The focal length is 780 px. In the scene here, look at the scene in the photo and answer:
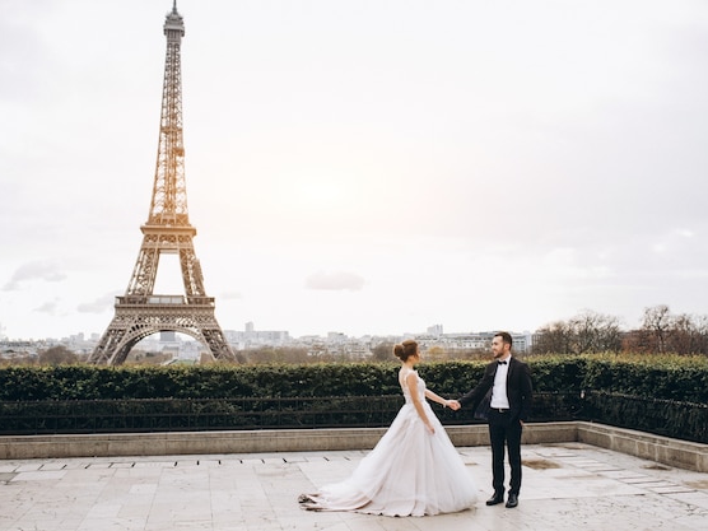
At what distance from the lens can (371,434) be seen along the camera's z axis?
13.3 metres

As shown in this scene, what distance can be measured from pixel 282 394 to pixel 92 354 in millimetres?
36595

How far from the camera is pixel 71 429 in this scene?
12914 mm

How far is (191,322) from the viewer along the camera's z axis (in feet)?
165

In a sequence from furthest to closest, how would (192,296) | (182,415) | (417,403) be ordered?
(192,296) > (182,415) > (417,403)

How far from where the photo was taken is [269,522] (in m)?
8.07

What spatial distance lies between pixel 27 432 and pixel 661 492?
9.76m

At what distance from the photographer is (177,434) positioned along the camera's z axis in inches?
503

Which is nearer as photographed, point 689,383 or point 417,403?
point 417,403

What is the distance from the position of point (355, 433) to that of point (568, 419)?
422cm

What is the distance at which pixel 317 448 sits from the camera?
13.1m

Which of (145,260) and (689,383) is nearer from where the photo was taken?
(689,383)

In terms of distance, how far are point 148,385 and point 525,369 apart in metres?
7.36

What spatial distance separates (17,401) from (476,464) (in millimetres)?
7611

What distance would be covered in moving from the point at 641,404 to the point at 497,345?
535cm

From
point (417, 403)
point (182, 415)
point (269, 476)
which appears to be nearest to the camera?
point (417, 403)

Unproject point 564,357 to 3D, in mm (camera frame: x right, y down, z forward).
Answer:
(4262, 1855, 15641)

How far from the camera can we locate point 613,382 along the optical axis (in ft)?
46.4

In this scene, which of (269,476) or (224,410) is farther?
(224,410)

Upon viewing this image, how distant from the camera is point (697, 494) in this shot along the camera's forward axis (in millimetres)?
9383

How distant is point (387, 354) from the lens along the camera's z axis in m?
76.9

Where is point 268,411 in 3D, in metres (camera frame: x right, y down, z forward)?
(-1.48, 2.53, 13.43)

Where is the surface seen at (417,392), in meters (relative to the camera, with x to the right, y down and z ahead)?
(0.70, 1.42, 8.67)
